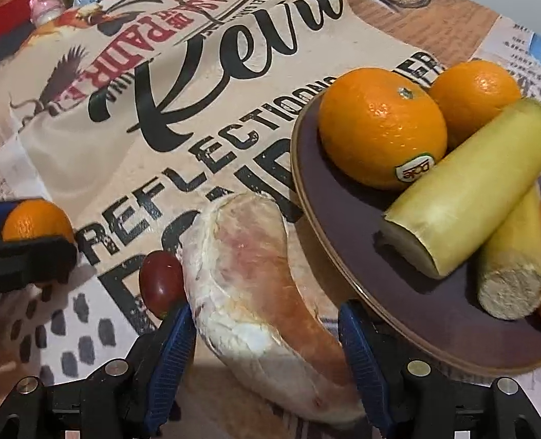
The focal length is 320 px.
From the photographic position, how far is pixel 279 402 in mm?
94

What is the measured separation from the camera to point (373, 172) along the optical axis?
129mm

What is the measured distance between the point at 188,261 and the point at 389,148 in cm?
9.0

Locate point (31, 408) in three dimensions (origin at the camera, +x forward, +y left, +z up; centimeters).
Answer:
(5.0, 5.8, -4.5)

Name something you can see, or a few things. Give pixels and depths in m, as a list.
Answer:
- peeled pomelo wedge [264,296]: 0.111 m
- brown plate [429,316]: 0.109 m
- dark red grape [162,283]: 0.116 m

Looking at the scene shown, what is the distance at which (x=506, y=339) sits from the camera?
103 millimetres

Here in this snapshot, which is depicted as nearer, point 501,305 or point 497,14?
point 501,305

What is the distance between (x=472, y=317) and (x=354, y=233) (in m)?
0.067

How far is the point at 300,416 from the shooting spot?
3.69 inches

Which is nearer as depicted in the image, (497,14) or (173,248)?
(173,248)

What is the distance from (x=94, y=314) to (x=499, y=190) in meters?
0.172

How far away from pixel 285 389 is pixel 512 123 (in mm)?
145

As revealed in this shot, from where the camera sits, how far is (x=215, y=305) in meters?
0.103

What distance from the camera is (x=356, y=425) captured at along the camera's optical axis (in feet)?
0.309

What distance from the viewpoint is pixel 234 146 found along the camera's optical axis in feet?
0.544

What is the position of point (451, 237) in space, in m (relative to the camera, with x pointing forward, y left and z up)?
(0.100, -0.065, -0.006)

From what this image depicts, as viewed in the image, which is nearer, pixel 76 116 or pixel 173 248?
pixel 173 248

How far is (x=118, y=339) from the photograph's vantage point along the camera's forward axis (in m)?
0.110
